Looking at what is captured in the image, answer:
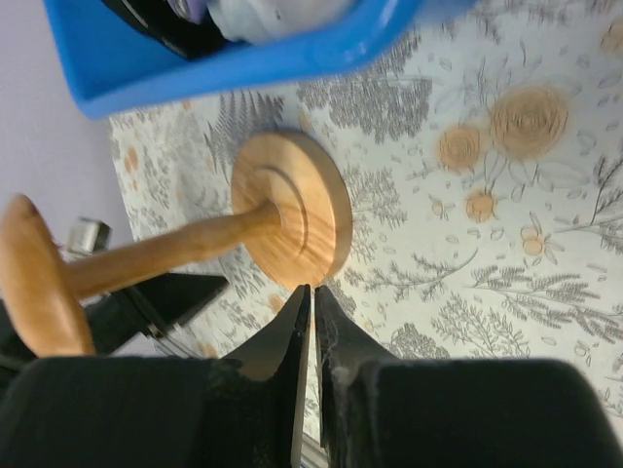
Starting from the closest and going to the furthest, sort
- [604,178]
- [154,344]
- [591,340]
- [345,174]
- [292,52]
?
[292,52]
[604,178]
[591,340]
[345,174]
[154,344]

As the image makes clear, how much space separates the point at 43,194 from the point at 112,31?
467 millimetres

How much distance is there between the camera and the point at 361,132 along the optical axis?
29.2 centimetres

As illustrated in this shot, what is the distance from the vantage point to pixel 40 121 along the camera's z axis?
2.247 feet

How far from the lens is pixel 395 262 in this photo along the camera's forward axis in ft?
1.00

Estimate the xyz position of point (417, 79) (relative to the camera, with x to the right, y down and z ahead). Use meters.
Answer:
(0.067, -0.104, 0.248)

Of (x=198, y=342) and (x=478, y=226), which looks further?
(x=198, y=342)

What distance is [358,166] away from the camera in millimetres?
304

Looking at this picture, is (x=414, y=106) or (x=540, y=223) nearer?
(x=540, y=223)

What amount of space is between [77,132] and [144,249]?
2.001ft

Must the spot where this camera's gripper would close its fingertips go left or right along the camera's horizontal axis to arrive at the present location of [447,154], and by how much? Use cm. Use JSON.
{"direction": "right", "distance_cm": 8.7}

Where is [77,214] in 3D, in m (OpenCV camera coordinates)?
(-0.470, -0.046, 0.746)

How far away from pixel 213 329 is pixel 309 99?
421mm

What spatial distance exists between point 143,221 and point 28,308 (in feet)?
1.73

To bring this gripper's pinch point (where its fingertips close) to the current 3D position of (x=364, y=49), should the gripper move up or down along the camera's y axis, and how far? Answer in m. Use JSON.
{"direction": "up", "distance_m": 0.082}

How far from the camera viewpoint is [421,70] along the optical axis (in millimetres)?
245

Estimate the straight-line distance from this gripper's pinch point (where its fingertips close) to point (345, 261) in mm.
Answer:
200

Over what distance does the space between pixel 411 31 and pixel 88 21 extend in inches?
12.40

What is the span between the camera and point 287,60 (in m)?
0.15

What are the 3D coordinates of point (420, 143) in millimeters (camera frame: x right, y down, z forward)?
(72, -65, 260)

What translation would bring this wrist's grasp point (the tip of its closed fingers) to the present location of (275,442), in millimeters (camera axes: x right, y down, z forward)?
(-5, 12, -92)

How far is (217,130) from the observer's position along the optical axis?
435mm

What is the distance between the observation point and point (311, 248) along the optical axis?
1.104 feet

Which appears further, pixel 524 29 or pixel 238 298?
pixel 238 298

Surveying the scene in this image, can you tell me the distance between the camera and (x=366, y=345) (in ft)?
0.28

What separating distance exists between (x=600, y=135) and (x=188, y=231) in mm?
268

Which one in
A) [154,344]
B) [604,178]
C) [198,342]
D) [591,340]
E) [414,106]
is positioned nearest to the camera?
[604,178]
